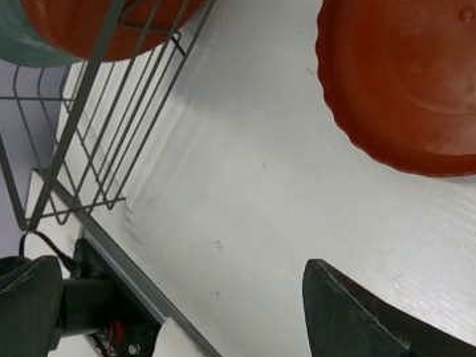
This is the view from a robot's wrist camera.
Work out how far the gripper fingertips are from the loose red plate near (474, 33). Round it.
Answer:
0.21 metres
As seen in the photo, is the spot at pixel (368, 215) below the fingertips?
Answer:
no
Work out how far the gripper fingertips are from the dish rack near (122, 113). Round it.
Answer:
0.44 metres
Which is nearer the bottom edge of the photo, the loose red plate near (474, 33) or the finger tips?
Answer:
the finger tips
